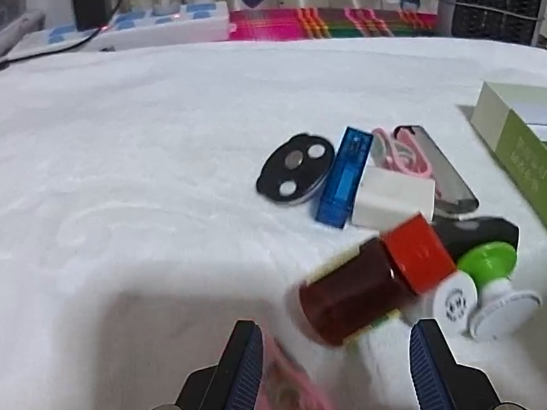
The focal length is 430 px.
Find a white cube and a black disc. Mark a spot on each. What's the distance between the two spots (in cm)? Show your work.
White cube: pixel (395, 196), depth ≈ 21.4 cm
Black disc: pixel (296, 171), depth ≈ 23.0 cm
Gap in the image plane ≈ 5.2 cm
Depth gap = 23.0 − 21.4 = 1.6 cm
Distance = √(gap in the image plane² + depth gap²) = √(5.2² + 1.6²) = 5.4 cm
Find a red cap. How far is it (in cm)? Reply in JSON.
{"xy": [419, 255], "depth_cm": 15.2}
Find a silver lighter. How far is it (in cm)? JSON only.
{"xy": [447, 171], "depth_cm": 25.1}
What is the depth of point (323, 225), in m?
0.220
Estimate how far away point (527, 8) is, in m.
0.389
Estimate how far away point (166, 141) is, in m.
0.257
